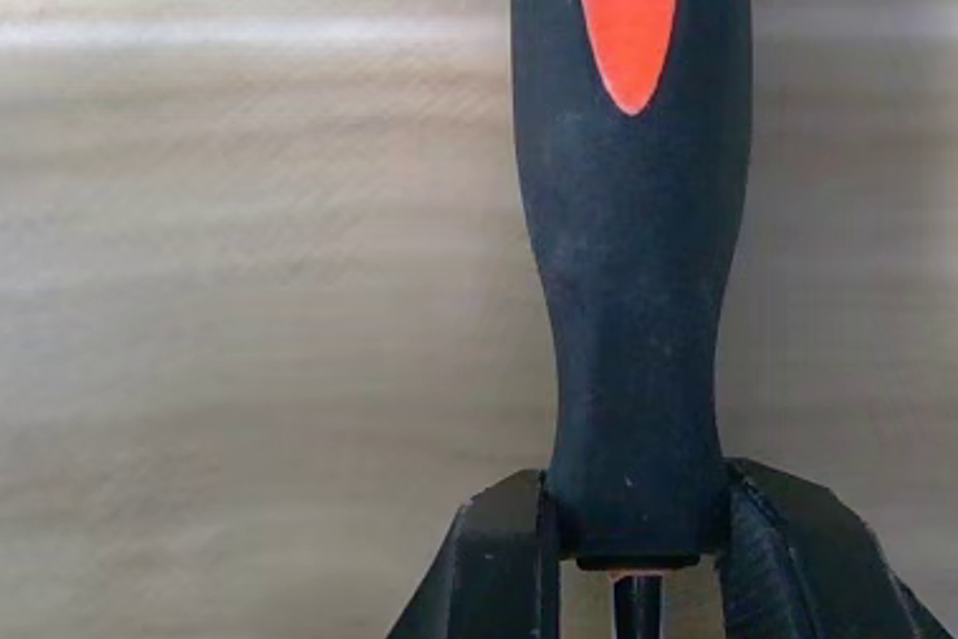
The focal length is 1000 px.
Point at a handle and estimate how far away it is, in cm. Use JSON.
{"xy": [633, 41], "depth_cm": 8.7}
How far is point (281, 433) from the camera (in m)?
0.11
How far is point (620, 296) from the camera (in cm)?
8.9
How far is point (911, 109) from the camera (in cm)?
10.8
